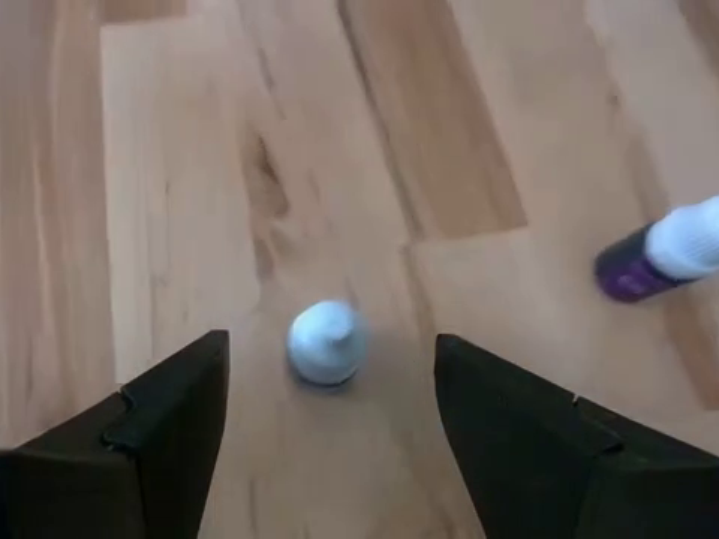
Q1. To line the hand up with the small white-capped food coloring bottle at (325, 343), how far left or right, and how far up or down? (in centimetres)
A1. 0.4 to the left, 0.6 up

